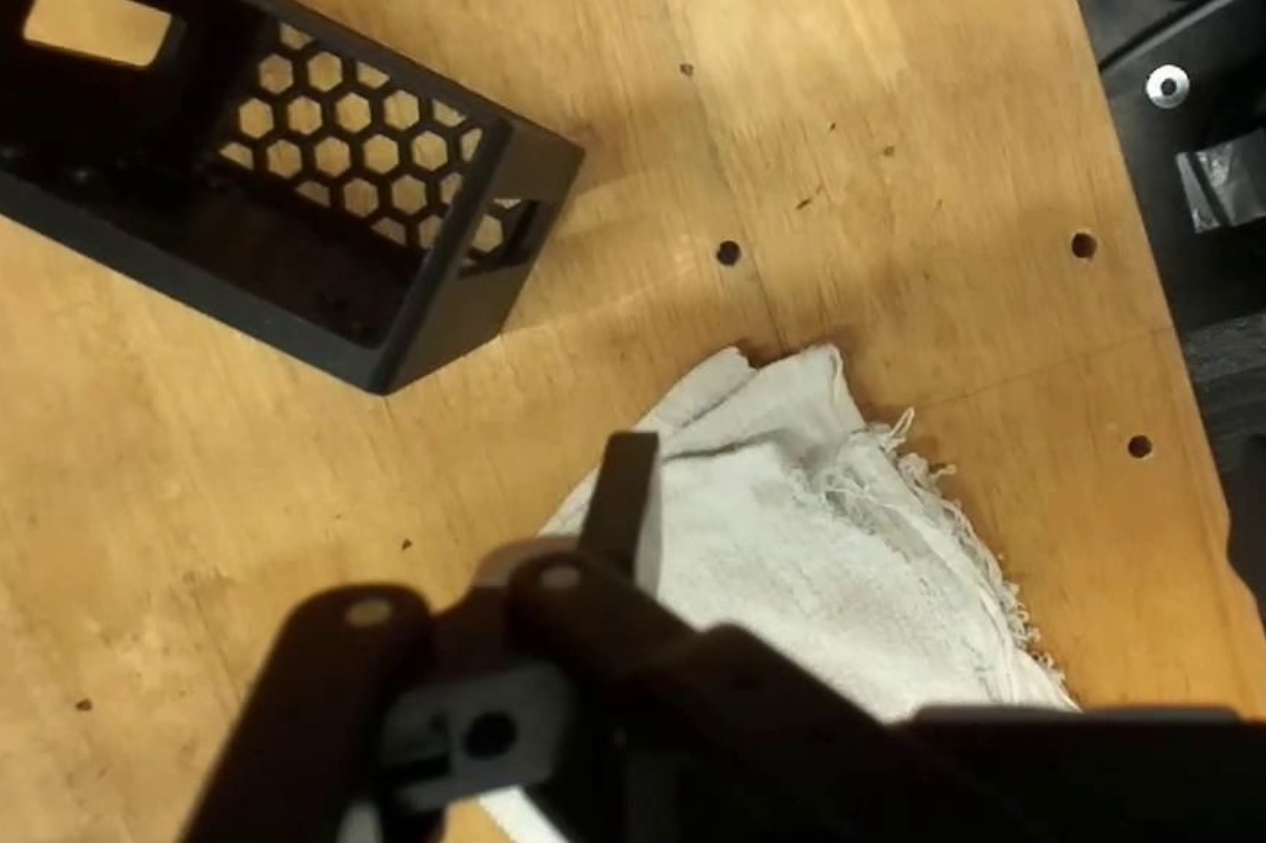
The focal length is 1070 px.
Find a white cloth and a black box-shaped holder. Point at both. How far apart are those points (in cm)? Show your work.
White cloth: pixel (824, 555), depth: about 40.0 cm
Black box-shaped holder: pixel (271, 167), depth: about 40.1 cm
Gap in the image plane: about 25.2 cm
Depth gap = 40.1 - 40.0 = 0.1 cm
Distance = sqrt(gap in the image plane^2 + depth gap^2) = sqrt(25.2^2 + 0.1^2) = 25.2 cm
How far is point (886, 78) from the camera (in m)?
0.398
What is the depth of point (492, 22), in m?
0.396
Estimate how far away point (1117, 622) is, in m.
0.421
